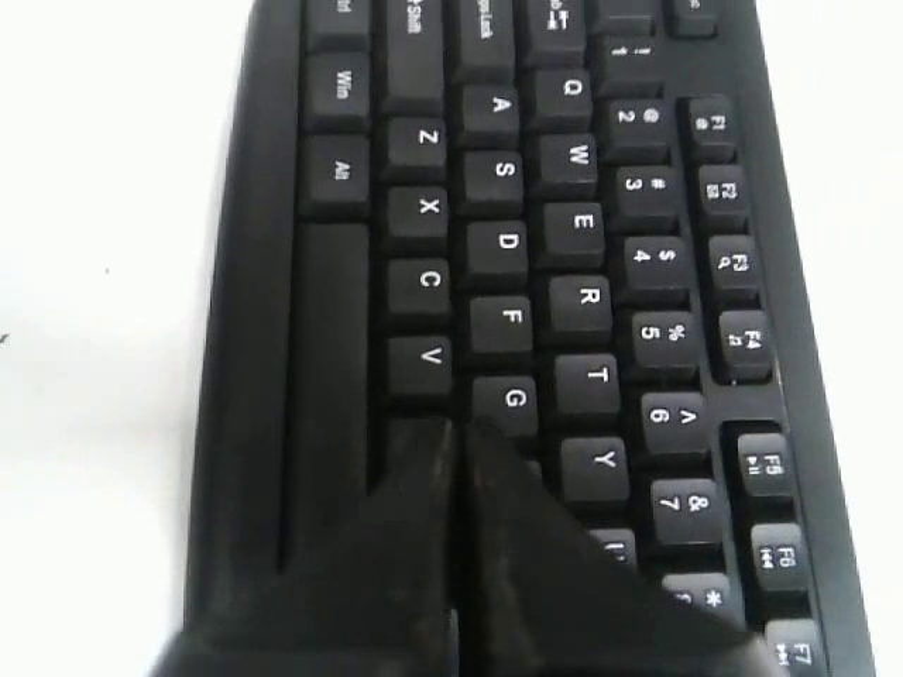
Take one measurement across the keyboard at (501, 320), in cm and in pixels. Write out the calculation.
Physical size: about 14.5 cm
Edge pixels: (212, 303), (814, 340)
Apparent size = sqrt((814 - 212)^2 + (340 - 303)^2) = 603 px
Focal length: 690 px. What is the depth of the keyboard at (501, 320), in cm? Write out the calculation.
Distance = focal length * physical size / apparent size = 690 * 14.5 / 603 = 16.6 cm
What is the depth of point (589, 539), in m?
0.078
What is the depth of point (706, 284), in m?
0.169
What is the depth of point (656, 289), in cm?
16.7
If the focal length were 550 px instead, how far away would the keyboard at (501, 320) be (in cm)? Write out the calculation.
Distance = focal length * physical size / apparent size = 550 * 14.5 / 603 = 13.2 cm
